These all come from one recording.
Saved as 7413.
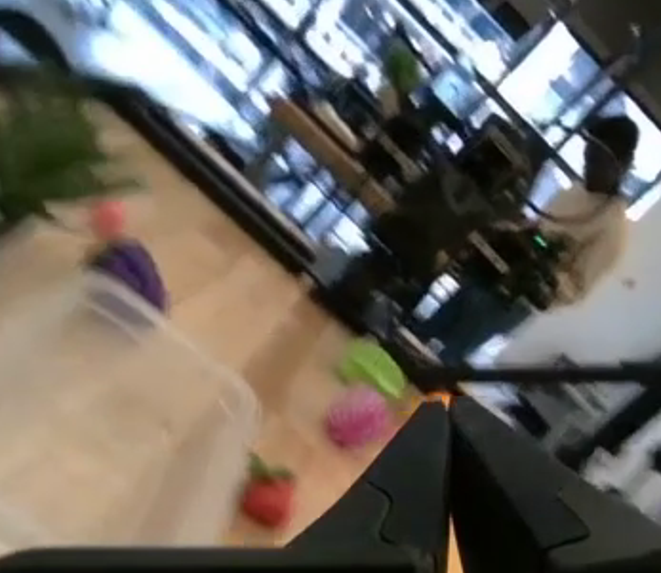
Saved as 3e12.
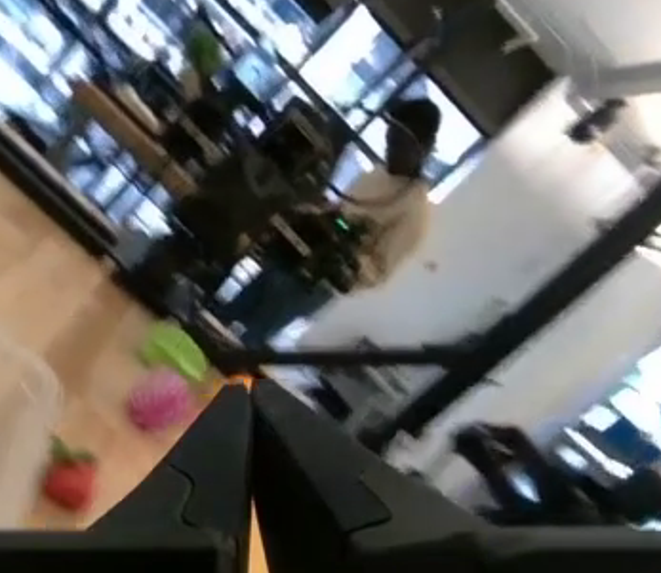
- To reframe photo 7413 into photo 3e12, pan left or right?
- right
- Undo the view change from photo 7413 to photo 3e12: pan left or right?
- left
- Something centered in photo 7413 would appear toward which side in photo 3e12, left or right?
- left
